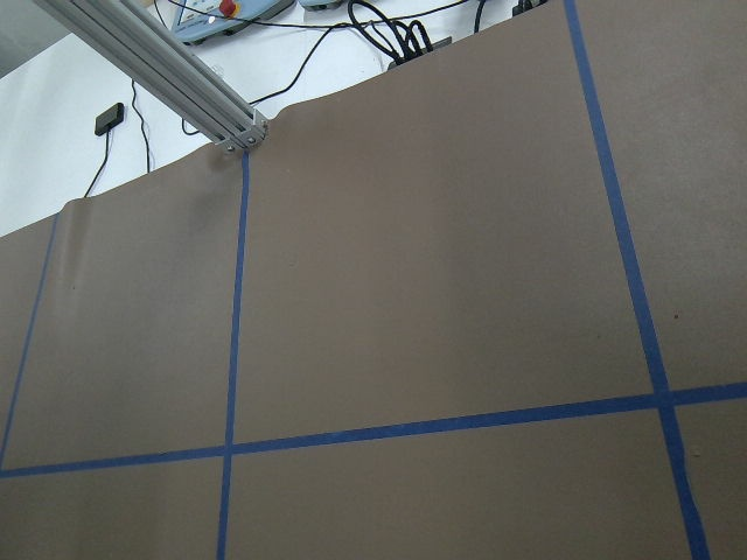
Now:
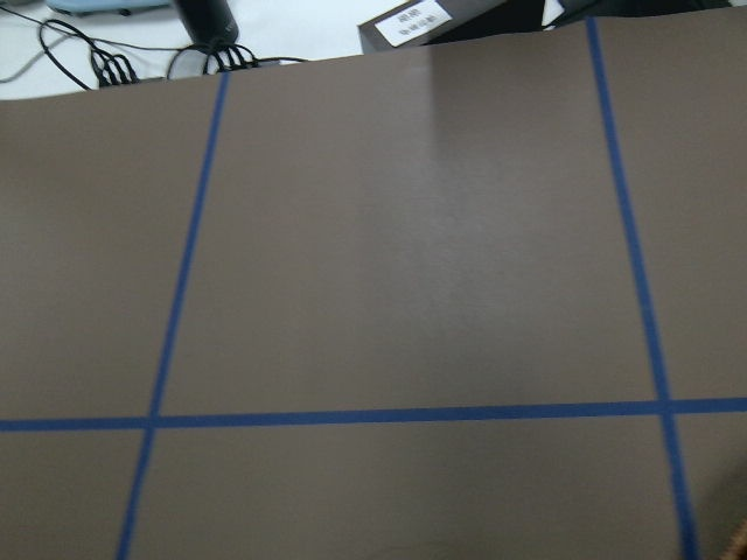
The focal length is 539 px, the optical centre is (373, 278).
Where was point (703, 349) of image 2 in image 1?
out of view
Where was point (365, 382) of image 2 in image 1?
out of view
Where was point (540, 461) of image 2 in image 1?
out of view
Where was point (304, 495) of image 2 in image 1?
out of view
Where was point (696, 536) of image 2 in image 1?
out of view
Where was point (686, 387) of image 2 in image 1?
out of view
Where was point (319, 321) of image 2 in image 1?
out of view
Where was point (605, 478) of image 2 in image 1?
out of view
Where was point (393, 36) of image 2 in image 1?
out of view
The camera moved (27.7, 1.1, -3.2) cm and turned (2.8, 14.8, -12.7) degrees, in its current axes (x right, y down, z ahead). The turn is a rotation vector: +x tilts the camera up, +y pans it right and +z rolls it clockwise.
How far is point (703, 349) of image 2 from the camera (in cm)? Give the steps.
Match in image 1: out of view, so can't triangulate
Estimated depth ~ 40.5 cm
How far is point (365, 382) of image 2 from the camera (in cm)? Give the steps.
Match in image 1: out of view, so can't triangulate
Estimated depth ~ 42.6 cm
